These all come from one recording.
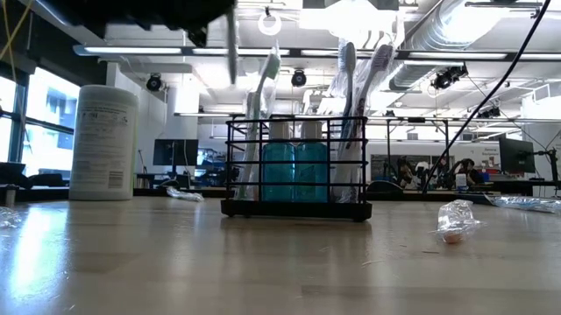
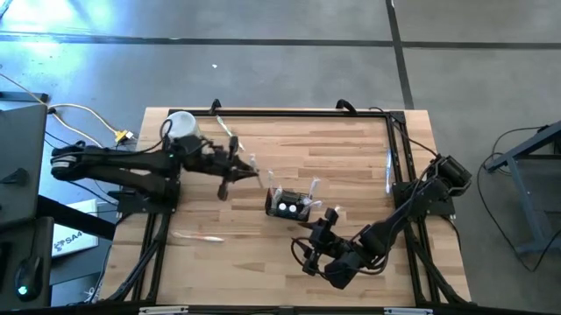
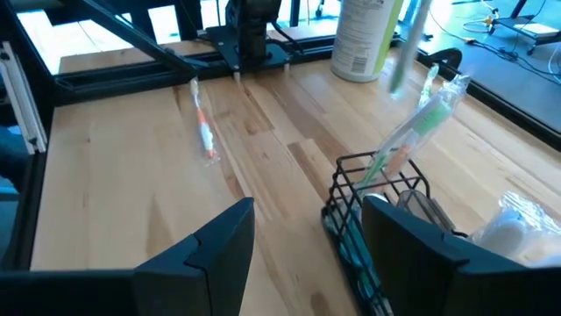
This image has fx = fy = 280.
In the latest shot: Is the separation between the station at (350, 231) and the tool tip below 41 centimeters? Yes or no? yes
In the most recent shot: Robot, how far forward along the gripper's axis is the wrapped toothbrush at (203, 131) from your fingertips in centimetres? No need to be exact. 32
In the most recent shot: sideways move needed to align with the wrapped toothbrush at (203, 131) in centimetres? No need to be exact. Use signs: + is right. -14
